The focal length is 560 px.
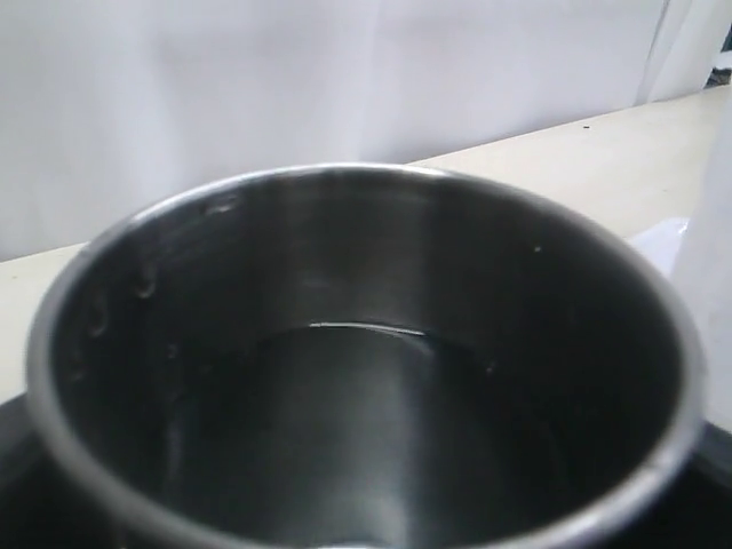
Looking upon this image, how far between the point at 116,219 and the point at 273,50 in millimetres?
160

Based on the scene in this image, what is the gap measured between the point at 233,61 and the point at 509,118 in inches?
12.98

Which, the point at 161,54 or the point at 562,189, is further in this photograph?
the point at 562,189

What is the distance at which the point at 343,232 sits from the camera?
132 millimetres

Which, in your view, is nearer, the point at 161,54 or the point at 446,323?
the point at 446,323

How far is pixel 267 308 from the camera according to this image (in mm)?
134

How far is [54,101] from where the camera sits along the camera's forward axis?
32.8 cm

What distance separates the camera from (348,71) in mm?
452

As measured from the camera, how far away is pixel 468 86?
0.55 m

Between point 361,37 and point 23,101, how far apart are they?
244 millimetres

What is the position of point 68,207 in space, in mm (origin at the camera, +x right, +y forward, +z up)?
(-188, 360, 26)

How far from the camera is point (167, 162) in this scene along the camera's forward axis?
1.275 feet

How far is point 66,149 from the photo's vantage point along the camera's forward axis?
34.4 centimetres

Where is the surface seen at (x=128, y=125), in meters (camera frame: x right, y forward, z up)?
(-0.150, 0.362, 0.079)

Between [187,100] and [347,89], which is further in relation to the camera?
[347,89]

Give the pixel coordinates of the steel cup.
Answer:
(366,366)

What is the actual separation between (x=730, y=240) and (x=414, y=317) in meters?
0.10

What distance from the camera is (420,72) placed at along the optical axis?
503mm
